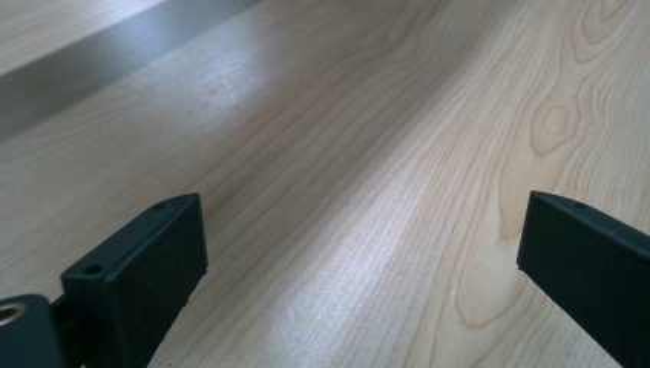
Of the surface at column 292, row 31 and the surface at column 479, row 131, the one with the larger depth is the surface at column 292, row 31.
A straight line from the surface at column 479, row 131 to the surface at column 572, row 108 would be 0.070 meters long.
Judging by eye, the surface at column 420, row 259 is 0.151 meters from the camera.
The surface at column 241, row 164 is at a depth of 0.192 meters.
When the surface at column 155, row 105 and the surface at column 252, row 45 are compared by distance to the camera, the closer is the surface at column 155, row 105.
